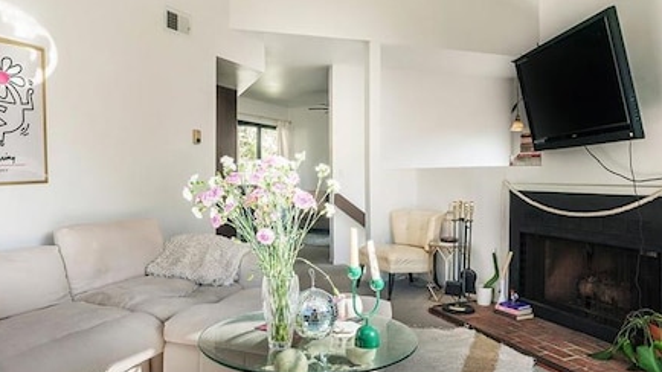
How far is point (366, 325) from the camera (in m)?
1.758
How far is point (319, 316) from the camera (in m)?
1.829
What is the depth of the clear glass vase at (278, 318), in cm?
179.0
